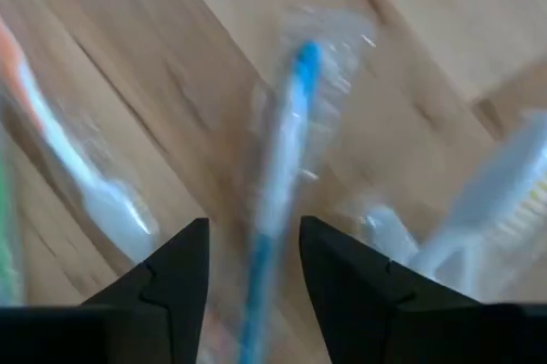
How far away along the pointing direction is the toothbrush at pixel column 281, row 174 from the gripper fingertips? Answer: 11 millimetres
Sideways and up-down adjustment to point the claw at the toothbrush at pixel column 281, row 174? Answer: right by 7 millimetres, then up by 13 millimetres
